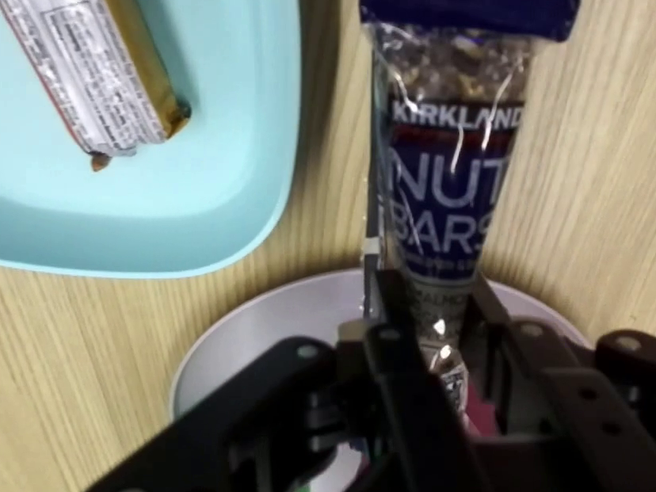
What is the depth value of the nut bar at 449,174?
5.0 inches.
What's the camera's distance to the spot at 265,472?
4.1 inches.
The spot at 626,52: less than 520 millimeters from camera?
Yep.
